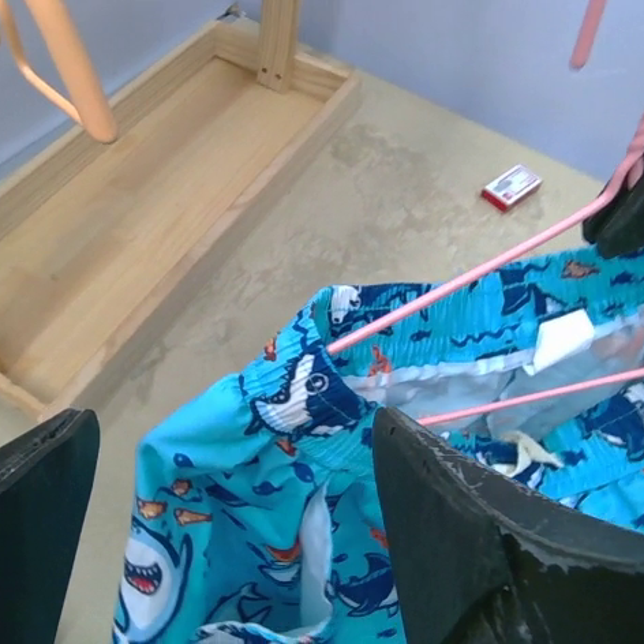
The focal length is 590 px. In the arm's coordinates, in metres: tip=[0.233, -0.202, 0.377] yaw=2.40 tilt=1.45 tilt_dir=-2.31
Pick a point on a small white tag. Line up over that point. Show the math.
Small white tag: pixel (566, 330)
Where the gripper would land: (244, 591)
Error right in the picture ≈ 0.160 m
Error up in the picture ≈ 0.102 m
Picture right, in the arm's axes = (cos(yaw), sin(yaw)) = (cos(2.40), sin(2.40)) = (-0.737, 0.675)
Picture up, in the arm's axes = (-sin(yaw), cos(yaw)) = (-0.675, -0.737)
Move = error right · picture right + error up · picture up = 0.160 · (-0.737, 0.675) + 0.102 · (-0.675, -0.737) = (-0.187, 0.033) m
Goal = tip + move = (0.233, -0.202) + (-0.187, 0.033) = (0.046, -0.169) m
Length of the move = √((-0.187)² + 0.033²) = 0.190 m
Already lined up (within 0.02 m)? 0.190 ≥ 0.02, so no
